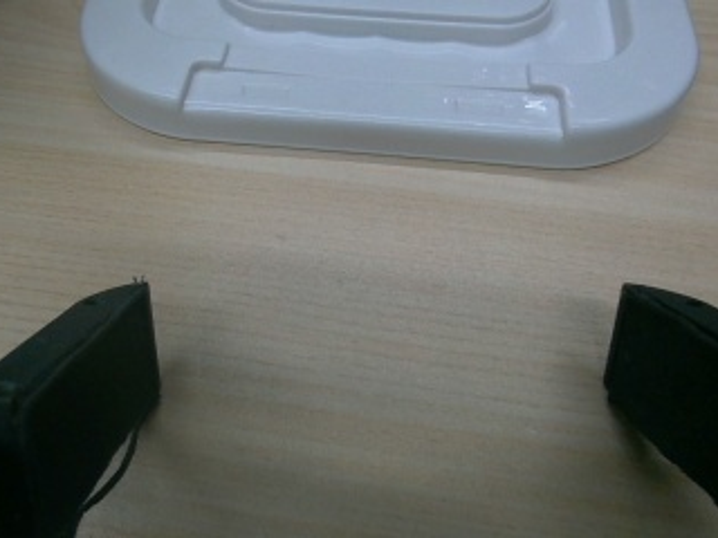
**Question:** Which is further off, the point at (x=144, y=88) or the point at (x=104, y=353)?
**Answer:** The point at (x=144, y=88).

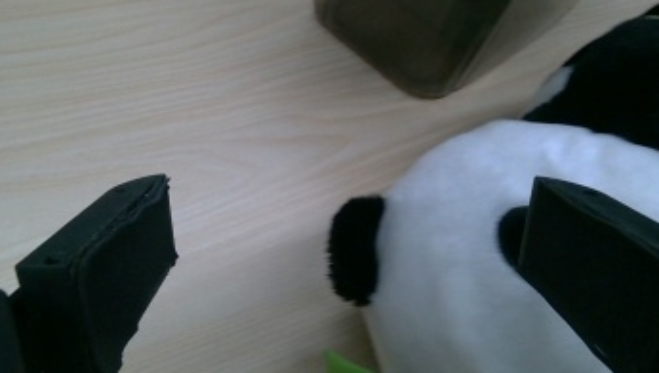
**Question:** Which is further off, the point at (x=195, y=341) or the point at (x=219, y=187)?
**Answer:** The point at (x=219, y=187).

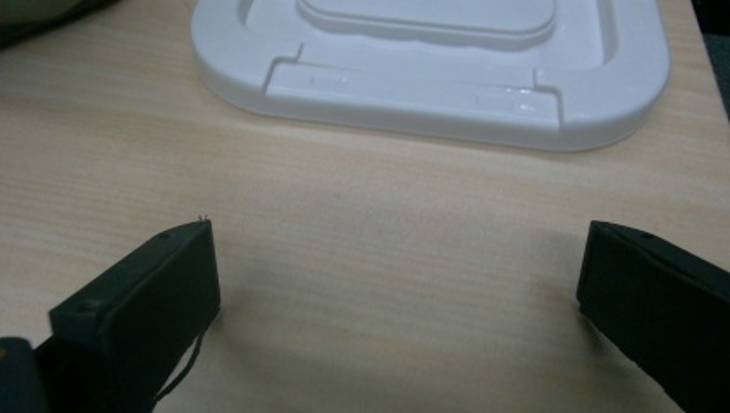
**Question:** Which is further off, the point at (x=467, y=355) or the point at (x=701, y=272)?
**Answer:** The point at (x=467, y=355).

